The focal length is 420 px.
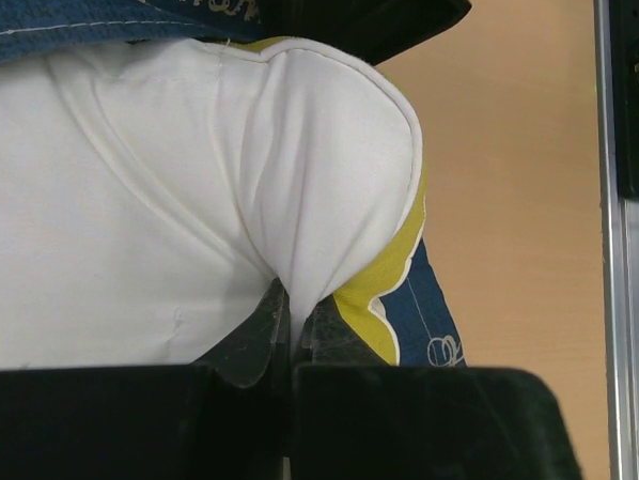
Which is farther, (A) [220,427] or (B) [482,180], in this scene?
(B) [482,180]

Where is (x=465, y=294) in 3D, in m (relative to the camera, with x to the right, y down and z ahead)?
(0.091, 0.034, 0.259)

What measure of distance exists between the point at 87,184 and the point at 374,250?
117 mm

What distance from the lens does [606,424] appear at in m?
0.29

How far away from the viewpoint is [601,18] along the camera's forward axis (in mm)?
333

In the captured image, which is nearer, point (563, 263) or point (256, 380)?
point (256, 380)

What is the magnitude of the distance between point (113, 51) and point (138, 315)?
11.1 centimetres

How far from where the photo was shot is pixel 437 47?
27.3 centimetres

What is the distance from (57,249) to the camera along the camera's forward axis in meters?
0.16

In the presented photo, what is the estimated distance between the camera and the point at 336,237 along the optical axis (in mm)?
137

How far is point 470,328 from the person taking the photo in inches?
10.15

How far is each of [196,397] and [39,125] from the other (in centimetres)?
17.3

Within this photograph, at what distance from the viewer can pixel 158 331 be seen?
0.553ft

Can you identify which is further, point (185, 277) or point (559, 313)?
point (559, 313)

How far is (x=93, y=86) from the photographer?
168 millimetres

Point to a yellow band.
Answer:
(386,269)

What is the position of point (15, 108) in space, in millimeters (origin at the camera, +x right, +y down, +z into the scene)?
(-119, -51, 162)

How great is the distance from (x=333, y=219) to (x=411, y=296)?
0.349 ft
